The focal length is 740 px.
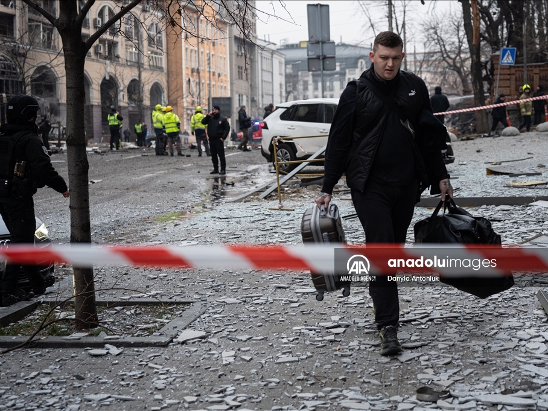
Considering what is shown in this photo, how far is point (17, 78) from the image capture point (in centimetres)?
4354

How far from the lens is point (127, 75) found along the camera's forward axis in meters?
67.0

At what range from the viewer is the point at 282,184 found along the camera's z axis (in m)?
15.7

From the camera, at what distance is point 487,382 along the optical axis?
13.7 feet

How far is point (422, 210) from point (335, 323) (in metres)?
5.64

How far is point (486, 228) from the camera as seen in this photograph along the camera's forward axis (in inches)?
181

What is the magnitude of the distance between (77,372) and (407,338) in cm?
216

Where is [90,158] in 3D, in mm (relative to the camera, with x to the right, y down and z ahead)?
(-7311, -1879, 29876)

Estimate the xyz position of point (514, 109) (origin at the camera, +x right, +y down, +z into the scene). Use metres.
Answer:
(11.15, -4.45, 34.33)

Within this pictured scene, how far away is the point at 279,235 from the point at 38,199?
24.3 ft

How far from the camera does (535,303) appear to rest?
5.67m

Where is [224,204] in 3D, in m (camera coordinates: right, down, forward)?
(-0.87, -0.01, 13.14)

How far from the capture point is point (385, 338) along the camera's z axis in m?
4.75

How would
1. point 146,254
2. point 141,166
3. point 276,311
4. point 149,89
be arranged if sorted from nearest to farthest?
point 146,254 → point 276,311 → point 141,166 → point 149,89

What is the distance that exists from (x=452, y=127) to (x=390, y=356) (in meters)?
33.9

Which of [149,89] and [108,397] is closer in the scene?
[108,397]

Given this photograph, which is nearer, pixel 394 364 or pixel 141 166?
pixel 394 364

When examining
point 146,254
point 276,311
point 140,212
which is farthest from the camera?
point 140,212

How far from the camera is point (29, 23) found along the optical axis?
1737 inches

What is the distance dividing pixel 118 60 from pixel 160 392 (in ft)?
209

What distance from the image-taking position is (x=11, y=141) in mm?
6764

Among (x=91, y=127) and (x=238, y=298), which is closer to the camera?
(x=238, y=298)

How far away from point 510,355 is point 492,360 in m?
0.16
